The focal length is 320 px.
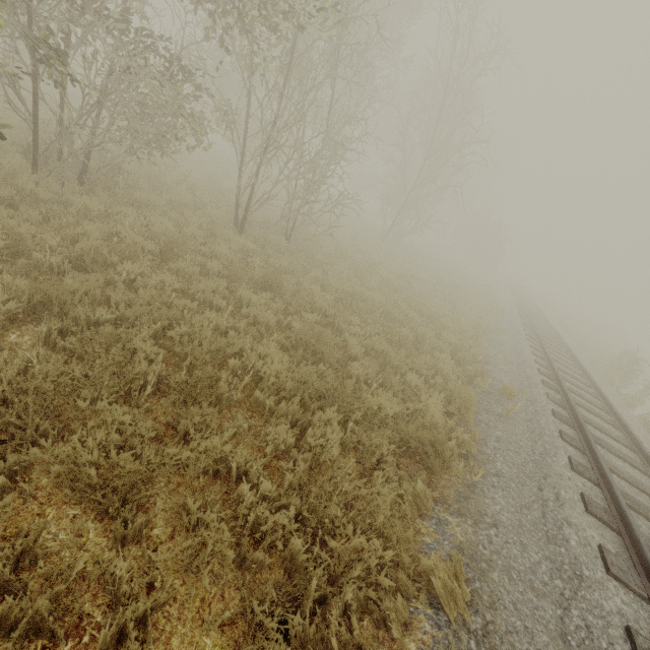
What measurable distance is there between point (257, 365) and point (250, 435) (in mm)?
1041

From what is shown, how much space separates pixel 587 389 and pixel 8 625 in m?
13.1

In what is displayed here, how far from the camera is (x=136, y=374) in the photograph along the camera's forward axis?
3.82 meters

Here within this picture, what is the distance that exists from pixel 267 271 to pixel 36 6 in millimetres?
5758

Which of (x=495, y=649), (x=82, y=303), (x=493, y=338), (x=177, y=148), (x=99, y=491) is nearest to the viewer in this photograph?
(x=99, y=491)

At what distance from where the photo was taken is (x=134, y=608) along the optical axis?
205 cm

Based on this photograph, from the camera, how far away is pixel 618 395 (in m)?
13.3

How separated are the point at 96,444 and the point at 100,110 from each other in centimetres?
848

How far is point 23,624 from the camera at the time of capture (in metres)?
1.85

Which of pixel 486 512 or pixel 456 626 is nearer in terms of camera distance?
pixel 456 626

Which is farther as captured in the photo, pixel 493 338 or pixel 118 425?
pixel 493 338

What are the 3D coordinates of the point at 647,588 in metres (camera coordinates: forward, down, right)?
(3.60, 2.92, 3.57)

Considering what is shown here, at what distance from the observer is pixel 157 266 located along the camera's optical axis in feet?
21.1

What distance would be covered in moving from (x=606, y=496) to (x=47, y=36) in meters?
11.3

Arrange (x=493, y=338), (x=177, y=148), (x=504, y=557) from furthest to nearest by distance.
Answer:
1. (x=493, y=338)
2. (x=177, y=148)
3. (x=504, y=557)

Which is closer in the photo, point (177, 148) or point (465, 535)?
point (465, 535)

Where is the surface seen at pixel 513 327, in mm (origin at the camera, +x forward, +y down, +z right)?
(14820, 116, 8591)

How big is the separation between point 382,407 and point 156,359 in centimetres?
317

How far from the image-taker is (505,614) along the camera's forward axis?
2.88 meters

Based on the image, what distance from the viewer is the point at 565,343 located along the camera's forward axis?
1534 centimetres

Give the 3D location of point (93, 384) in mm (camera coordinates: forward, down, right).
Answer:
(3393, 620, -2412)

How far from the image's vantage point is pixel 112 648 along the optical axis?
2088 millimetres

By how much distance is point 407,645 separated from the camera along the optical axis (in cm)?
250
